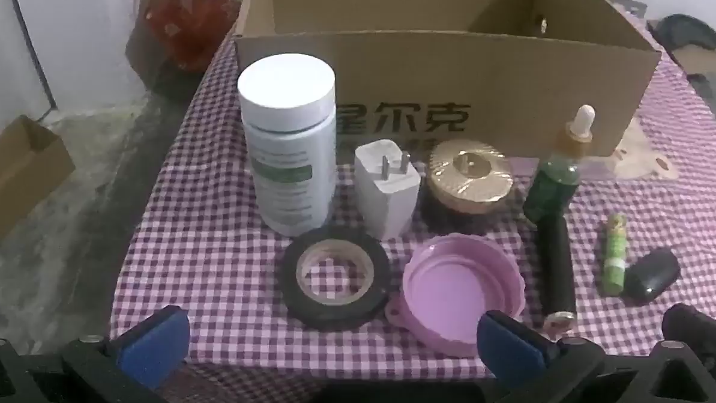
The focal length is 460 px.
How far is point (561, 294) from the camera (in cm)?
24.2
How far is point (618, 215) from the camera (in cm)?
28.5
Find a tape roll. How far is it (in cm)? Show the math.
Location: (347, 311)
Opposite edges: (278, 278), (391, 278)
Span in pixels = 391 − 278 = 113 px
True span ≈ 6.5 cm
Depth = focal length × true span ÷ span in pixels = 460 × 6.5 ÷ 113 = 26.5 cm
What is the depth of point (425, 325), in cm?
23.0
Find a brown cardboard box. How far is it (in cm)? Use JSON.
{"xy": [0, 167], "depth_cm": 91.1}
